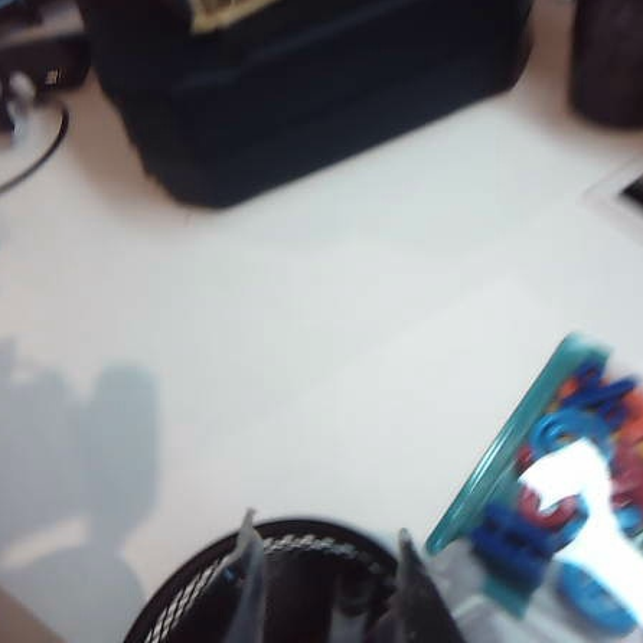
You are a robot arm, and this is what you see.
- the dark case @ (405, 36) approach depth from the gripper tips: 36 cm
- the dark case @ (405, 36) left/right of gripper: right
